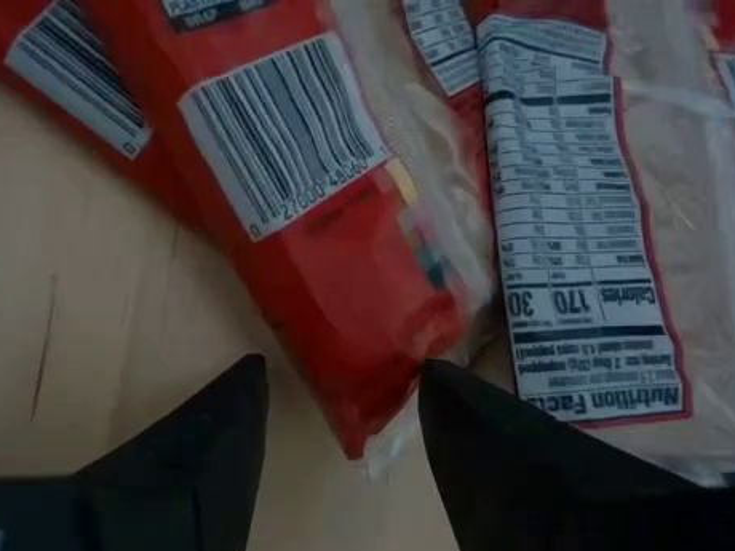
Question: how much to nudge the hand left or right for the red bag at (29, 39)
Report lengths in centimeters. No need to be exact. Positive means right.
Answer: -6

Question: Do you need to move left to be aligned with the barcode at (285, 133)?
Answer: yes

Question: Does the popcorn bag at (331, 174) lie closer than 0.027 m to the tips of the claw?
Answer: no

